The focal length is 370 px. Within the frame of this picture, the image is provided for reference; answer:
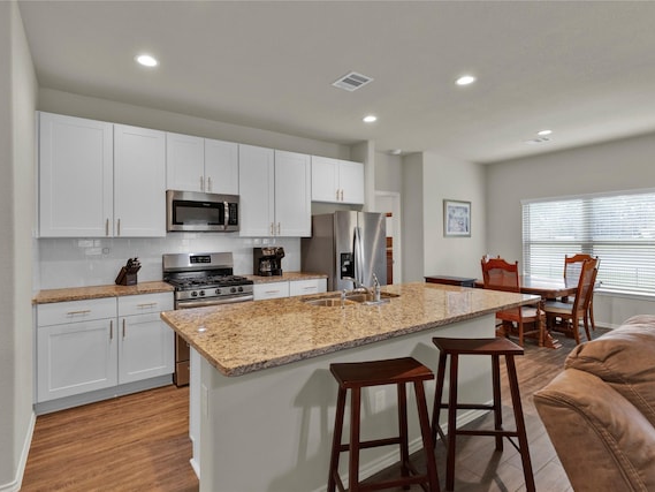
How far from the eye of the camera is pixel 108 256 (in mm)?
3413

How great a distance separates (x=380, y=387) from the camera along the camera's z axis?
2.08 metres

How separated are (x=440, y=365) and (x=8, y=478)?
91.6 inches

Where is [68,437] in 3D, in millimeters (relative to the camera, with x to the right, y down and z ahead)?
(-1721, 1269, 2405)

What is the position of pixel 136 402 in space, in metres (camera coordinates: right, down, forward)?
(-1.54, 1.26, 2.93)

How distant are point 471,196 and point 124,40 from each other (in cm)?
556

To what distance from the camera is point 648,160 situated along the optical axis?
4.85 metres

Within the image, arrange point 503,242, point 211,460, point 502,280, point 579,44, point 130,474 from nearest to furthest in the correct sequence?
1. point 211,460
2. point 130,474
3. point 579,44
4. point 502,280
5. point 503,242

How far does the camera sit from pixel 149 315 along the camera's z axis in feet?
10.2

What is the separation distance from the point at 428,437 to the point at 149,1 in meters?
2.64

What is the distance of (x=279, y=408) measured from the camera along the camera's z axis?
165 centimetres

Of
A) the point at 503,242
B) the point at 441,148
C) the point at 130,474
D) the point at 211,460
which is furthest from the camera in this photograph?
the point at 503,242

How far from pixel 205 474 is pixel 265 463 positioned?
0.25 meters

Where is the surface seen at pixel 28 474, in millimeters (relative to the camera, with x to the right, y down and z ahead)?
(-1667, 1269, 2010)

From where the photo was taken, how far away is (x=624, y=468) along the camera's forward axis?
33.6 inches

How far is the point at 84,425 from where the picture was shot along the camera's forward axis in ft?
8.40

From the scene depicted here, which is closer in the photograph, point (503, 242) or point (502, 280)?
point (502, 280)

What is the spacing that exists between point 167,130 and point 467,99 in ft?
9.77

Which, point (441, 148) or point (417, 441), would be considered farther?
point (441, 148)

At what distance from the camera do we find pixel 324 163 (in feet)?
15.1

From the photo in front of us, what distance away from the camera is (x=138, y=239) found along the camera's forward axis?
11.7 ft

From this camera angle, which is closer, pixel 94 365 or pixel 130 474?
pixel 130 474

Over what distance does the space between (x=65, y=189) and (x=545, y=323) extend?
17.1ft
